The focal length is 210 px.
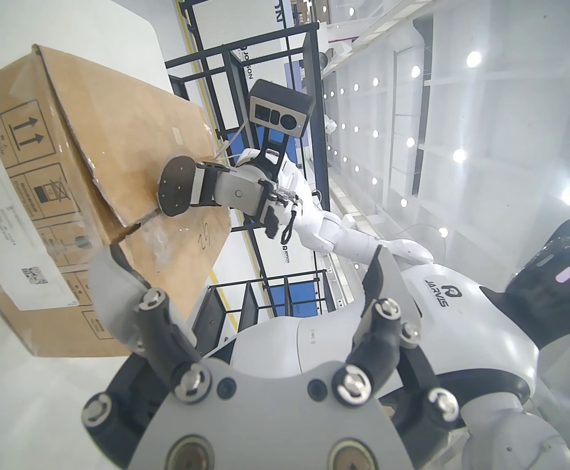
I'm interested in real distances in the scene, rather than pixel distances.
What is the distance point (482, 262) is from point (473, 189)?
1.33 metres

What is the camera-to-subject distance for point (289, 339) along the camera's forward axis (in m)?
0.53

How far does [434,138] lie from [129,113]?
214.48 inches

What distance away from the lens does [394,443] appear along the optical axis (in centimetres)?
4.5

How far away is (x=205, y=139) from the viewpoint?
0.35 m

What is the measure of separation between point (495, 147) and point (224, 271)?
175.82 inches

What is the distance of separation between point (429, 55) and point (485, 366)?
18.533ft

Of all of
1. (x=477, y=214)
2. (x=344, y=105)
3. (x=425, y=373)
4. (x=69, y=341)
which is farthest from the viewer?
(x=344, y=105)

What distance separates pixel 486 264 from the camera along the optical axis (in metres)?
3.62

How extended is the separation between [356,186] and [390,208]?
1.53 metres

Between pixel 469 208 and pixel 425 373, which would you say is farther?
pixel 469 208

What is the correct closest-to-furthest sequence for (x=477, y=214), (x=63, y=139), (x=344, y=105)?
(x=63, y=139)
(x=477, y=214)
(x=344, y=105)

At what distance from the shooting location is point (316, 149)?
104.7 centimetres

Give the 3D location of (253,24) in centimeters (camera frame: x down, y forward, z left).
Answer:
(-247.2, 231.3, 22.2)

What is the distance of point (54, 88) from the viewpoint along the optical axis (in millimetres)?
109

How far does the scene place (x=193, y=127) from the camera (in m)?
0.31

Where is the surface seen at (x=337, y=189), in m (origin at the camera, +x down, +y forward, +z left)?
(-1.563, 6.777, -2.081)

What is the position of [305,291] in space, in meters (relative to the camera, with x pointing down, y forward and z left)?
(0.930, 3.787, -0.582)

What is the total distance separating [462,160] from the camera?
3611 millimetres

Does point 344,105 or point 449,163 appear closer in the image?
point 449,163

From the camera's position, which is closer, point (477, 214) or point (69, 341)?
point (69, 341)

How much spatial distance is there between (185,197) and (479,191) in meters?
4.94

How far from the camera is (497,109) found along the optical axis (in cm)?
289.6
